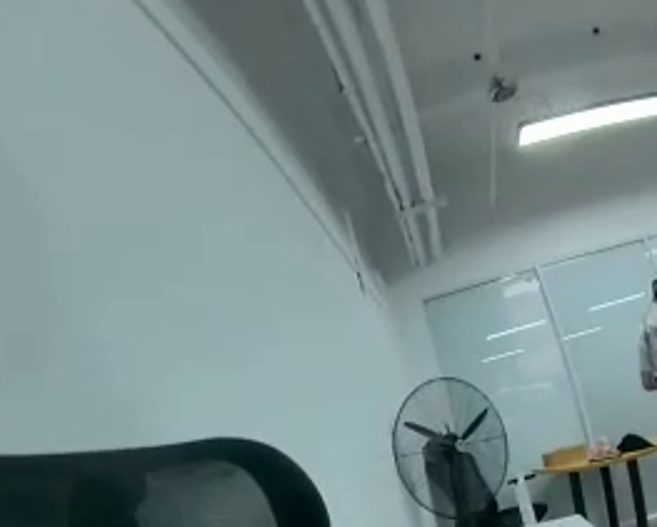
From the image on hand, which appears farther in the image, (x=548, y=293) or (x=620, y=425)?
(x=548, y=293)

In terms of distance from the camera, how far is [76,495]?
24.1 cm

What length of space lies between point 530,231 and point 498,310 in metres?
0.868

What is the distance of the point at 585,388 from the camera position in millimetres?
2724

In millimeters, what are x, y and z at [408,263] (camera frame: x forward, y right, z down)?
(3781, 790, -15)

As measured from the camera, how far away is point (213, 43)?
4.336 ft

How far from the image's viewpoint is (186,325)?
1.992 ft

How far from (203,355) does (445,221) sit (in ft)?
11.618

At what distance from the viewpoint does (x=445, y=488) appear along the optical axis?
1811mm

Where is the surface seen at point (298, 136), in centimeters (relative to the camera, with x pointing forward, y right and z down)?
(228.6, -17.2, -75.6)

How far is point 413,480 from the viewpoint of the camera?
1.753 m

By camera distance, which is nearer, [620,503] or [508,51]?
[620,503]

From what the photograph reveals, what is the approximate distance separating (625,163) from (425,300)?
8.265 feet

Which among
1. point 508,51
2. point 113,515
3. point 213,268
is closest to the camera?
point 113,515

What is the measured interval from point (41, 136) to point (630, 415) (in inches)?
149.72

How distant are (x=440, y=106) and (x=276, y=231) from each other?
97.81 inches

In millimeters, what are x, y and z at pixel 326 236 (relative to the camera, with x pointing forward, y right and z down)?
(1901, -12, -137)

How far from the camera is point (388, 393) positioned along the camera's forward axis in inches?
80.74

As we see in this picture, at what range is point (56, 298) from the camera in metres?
0.390

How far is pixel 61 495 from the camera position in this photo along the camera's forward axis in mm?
231

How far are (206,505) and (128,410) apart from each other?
7.51 inches

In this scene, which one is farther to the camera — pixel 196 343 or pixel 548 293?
pixel 548 293

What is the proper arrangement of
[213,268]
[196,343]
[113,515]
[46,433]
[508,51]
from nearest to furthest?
[113,515], [46,433], [196,343], [213,268], [508,51]
